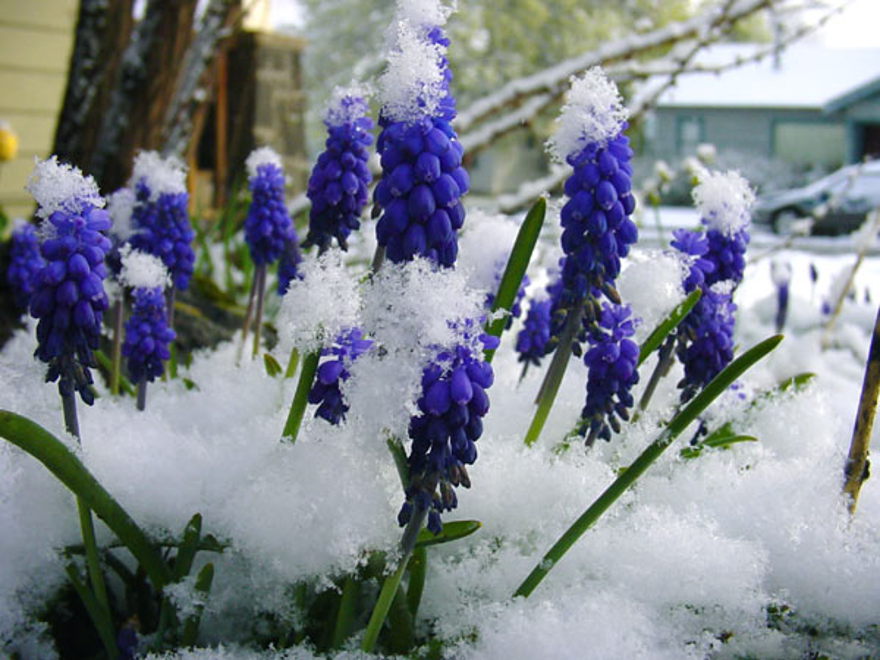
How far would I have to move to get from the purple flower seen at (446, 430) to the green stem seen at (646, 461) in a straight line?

The distance is about 2.0 inches.

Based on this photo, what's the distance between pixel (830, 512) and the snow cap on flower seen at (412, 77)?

I get 5.9 inches.

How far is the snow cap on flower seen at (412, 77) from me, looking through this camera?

The depth is 10.3 inches.

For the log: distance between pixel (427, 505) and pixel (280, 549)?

That's roughly 1.9 inches.

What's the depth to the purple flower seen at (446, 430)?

Maybe 9.5 inches.

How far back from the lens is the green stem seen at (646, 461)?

Somewhere near 10.5 inches.

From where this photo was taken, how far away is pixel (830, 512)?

It's 11.8 inches away.

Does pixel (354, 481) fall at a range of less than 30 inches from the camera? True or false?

True

